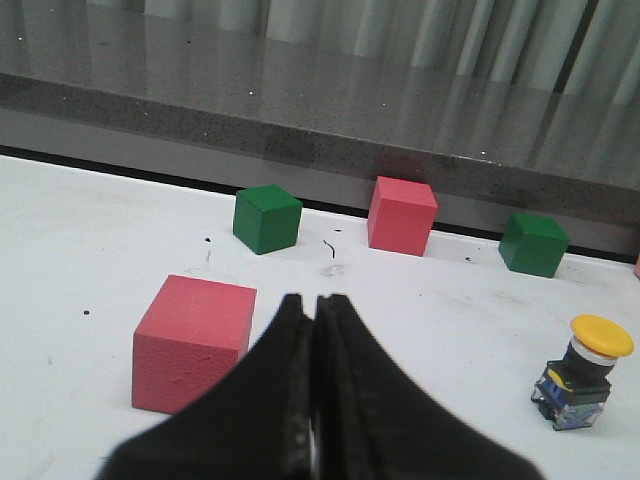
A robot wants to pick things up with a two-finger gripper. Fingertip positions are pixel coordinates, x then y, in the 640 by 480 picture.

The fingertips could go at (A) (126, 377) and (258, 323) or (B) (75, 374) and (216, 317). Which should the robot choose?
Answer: A

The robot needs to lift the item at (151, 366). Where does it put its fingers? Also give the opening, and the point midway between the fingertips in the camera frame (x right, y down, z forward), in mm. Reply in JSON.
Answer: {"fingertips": [[127, 332], [269, 359]], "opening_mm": 89, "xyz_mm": [-76, 80, 306]}

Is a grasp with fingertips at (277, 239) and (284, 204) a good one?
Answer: No

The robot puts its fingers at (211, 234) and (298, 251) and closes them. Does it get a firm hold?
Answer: No

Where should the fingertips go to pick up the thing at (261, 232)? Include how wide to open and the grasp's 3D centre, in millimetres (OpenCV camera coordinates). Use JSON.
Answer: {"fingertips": [[232, 209], [309, 229]], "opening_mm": 83, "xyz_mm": [-51, 2, 500]}

